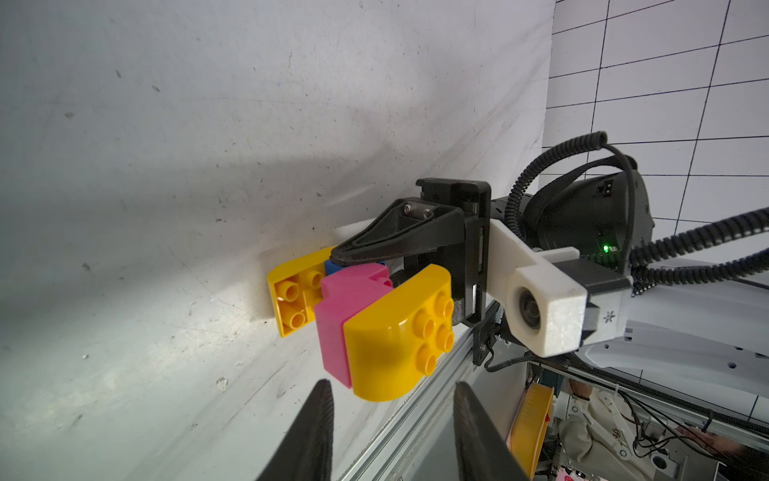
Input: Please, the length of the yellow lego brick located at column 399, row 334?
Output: 52 millimeters.
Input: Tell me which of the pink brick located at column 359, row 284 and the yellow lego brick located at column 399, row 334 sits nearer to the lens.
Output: The yellow lego brick.
